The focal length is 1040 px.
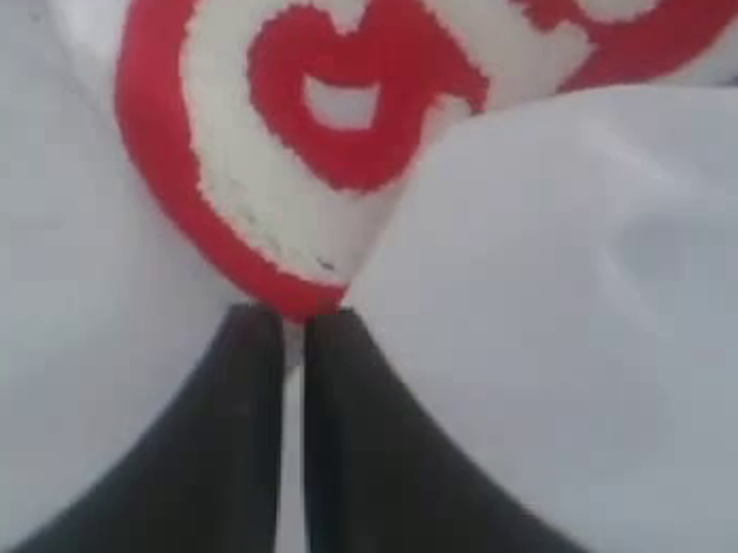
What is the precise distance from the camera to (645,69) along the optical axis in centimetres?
19.7

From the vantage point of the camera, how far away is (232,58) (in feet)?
0.594

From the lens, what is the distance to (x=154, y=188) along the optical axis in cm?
18.3

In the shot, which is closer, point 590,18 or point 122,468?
point 122,468

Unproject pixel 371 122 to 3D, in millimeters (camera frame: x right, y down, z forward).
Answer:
(0, -29, 195)

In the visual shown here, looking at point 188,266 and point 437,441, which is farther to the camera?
point 188,266

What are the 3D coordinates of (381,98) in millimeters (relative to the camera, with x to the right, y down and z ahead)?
(2, -33, 194)

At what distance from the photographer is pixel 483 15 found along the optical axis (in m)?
0.194

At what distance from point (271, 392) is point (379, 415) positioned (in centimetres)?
1.1

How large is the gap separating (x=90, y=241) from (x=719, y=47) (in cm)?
12.2

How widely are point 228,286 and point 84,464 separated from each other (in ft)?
0.138

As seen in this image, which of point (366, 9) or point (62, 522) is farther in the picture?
point (366, 9)

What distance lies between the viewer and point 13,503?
0.192 m

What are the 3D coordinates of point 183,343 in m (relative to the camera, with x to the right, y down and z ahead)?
(-0.036, 0.013, 0.203)

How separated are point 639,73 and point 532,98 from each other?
0.020 metres

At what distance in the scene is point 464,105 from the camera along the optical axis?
20.2 cm

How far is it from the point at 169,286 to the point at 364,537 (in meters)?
0.134

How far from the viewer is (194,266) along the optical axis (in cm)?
19.9

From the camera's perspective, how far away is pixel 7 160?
18.6 centimetres

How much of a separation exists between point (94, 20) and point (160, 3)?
0.012m

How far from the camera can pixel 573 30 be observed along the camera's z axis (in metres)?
0.195
